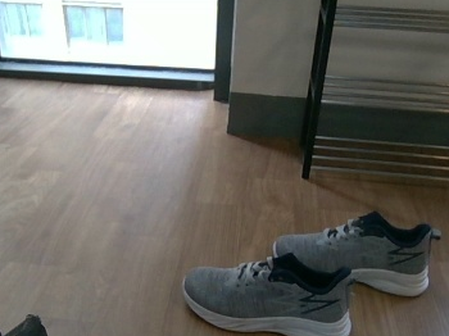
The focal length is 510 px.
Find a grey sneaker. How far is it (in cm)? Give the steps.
Position in the image: (277, 295)
Edges: (183, 279), (347, 307)
Size in pixels = √((347 - 183)² + (307 - 279)²) = 166 px
Physical size ≈ 25.0 cm
Depth = focal length · physical size / size in pixels = 510 · 25.0 / 166 = 76.8 cm
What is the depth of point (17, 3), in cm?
188.5
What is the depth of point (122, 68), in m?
1.819
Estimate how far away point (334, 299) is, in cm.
73.7
